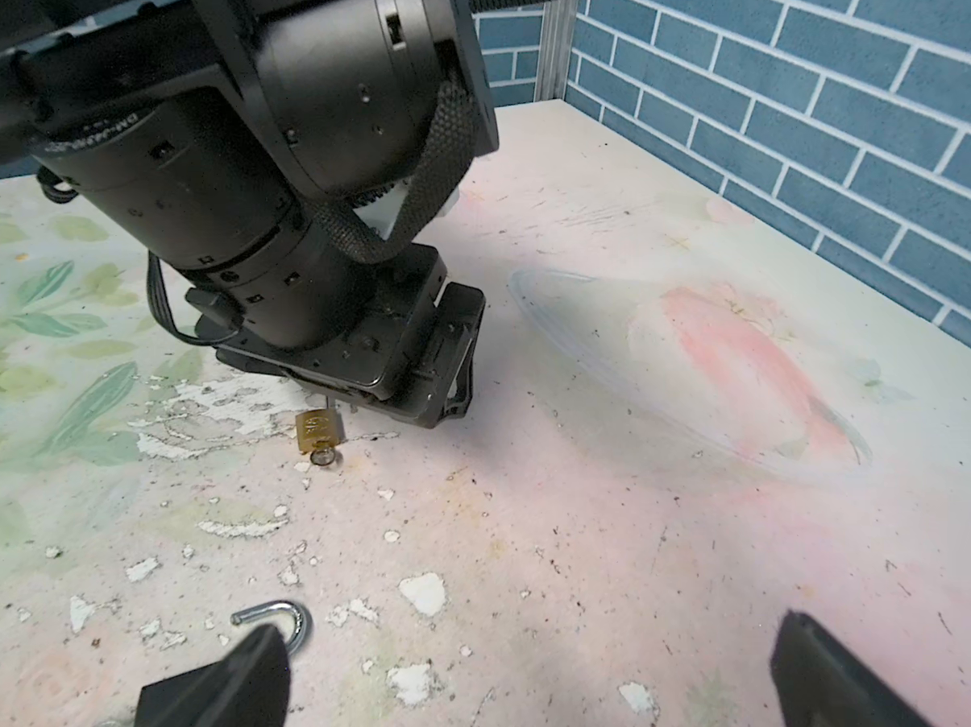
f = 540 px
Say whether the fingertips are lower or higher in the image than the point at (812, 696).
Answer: higher
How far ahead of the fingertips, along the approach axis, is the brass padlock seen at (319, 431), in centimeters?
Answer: about 18.0 cm
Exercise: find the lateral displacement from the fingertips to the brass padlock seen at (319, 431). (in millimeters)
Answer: left 107 mm
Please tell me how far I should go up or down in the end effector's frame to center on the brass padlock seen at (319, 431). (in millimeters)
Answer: down 88 mm
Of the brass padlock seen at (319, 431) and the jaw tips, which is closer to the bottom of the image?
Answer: the jaw tips
